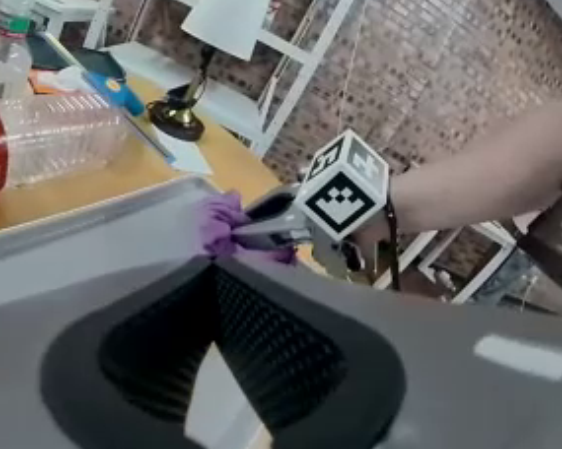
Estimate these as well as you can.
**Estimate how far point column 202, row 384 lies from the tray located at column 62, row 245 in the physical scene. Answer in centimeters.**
18.5 centimeters.

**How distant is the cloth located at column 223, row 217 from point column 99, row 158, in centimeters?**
19.0 centimeters.

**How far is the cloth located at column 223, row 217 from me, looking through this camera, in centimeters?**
38.9 centimeters.

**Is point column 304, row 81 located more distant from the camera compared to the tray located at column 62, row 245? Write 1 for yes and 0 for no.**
1

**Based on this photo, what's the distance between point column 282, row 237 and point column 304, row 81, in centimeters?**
104.1 centimeters.

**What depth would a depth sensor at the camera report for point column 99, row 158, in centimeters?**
35.1 centimeters.

